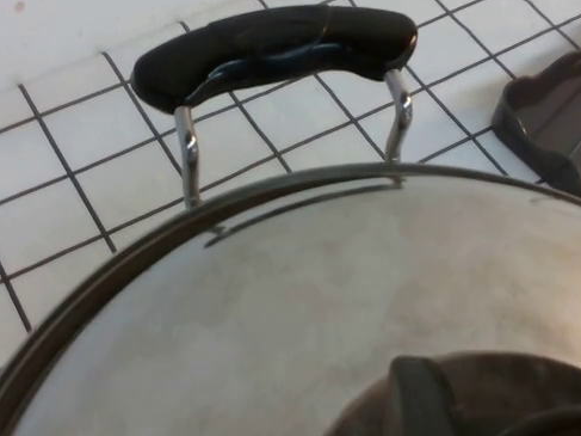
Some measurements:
**Determine whether pixel (430,424) is positioned at a distance of less than 5 in from the camera. (Y/N)**
Y

**Using depth, how far is pixel (173,61) from pixel (283,68)? Report lengths in inches. Reply in plain English.**
They're about 1.4 in apart.

**Out of pixel (173,61) and pixel (434,7), which is closer in? Reply in plain English.**
The closer one is pixel (173,61).

**Give me the range from the camera to pixel (480,158). Report lengths in inches. Reply in plain English.**
16.1 in from the camera.

**Seen from the camera, which is farther off, pixel (422,0) or pixel (283,68)? Reply in plain English.**
Pixel (422,0) is further.

**How long would a straight line from pixel (422,0) to pixel (430,424) be? Report lengths in inches. Reply in plain English.**
approx 17.0 in

